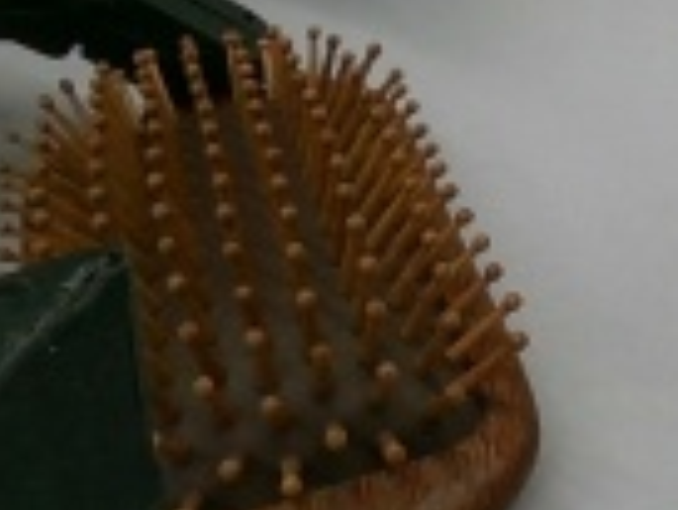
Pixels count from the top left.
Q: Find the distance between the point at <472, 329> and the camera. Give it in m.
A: 0.184 metres.
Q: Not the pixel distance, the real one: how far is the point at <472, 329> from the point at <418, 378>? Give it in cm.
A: 1.3 centimetres.
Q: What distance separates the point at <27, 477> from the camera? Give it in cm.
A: 8.0 centimetres.
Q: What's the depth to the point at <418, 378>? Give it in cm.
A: 18.2 centimetres.
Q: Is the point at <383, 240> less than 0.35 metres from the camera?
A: Yes.
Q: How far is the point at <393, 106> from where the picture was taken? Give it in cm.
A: 22.3 centimetres.
